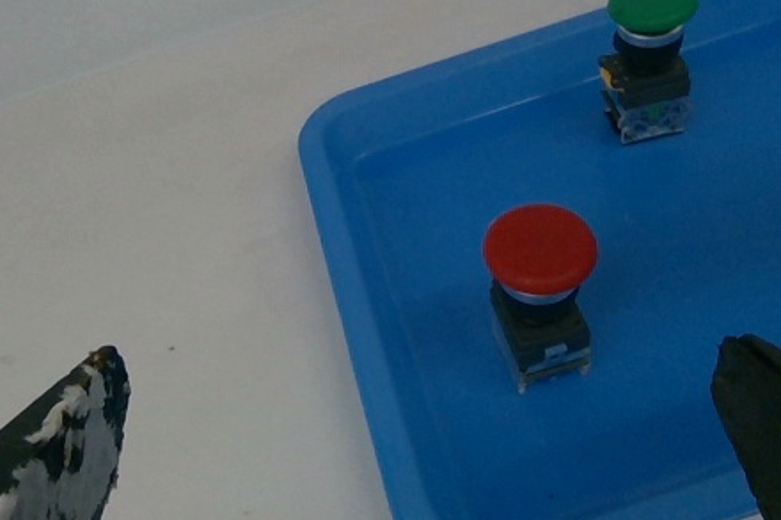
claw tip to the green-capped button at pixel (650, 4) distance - 27.0 centimeters
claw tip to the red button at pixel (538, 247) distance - 14.8 centimeters
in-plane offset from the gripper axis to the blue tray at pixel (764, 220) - right by 16.9 centimeters; down by 9.4 centimeters
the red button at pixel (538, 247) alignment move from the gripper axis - right by 5.1 centimeters; down by 6.2 centimeters
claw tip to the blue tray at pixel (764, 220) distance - 27.2 centimeters
